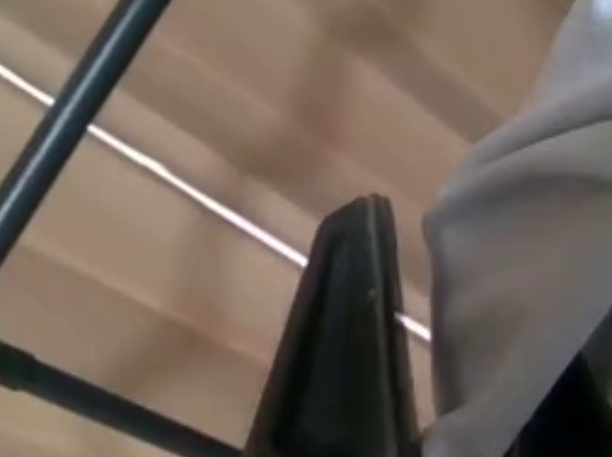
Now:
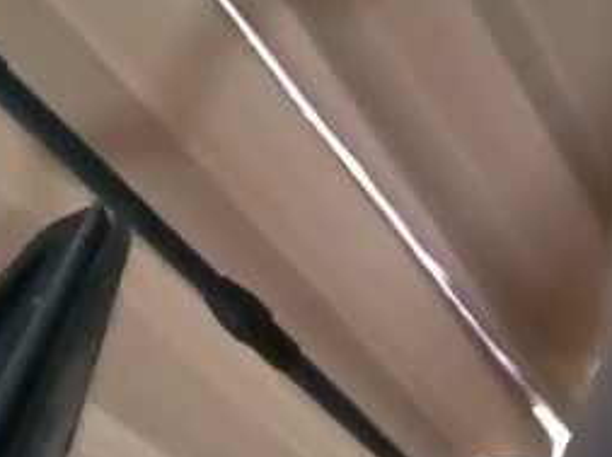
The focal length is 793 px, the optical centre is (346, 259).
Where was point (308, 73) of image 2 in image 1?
[307, 234]
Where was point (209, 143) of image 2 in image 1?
[236, 331]
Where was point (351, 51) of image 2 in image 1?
[340, 198]
